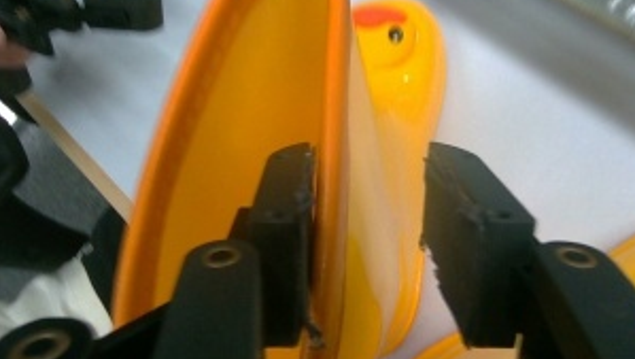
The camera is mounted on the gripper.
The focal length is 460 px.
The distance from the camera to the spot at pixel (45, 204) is 110.0cm.
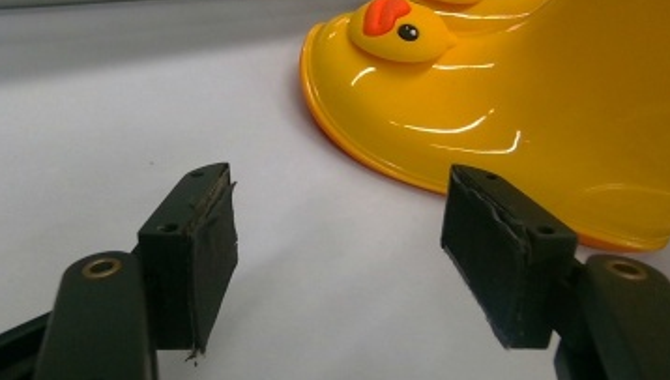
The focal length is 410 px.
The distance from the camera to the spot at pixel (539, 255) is 8.0cm.
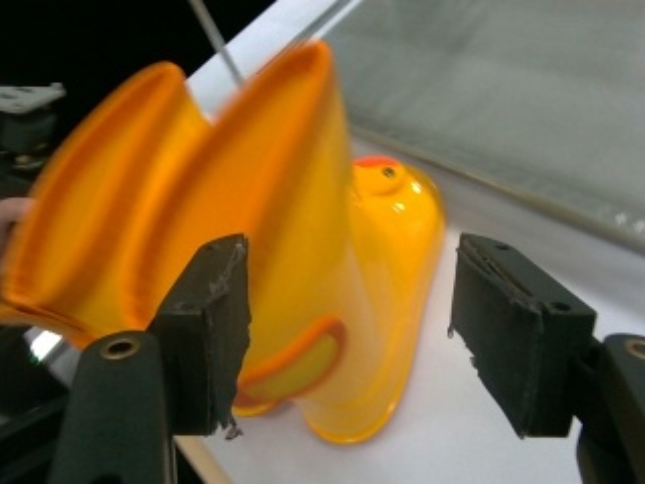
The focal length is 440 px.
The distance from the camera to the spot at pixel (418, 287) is 29.3cm.
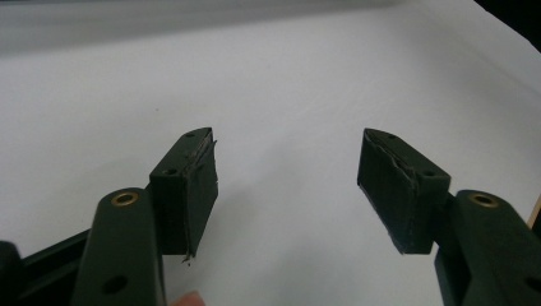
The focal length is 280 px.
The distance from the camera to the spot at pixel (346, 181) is 16.0cm.
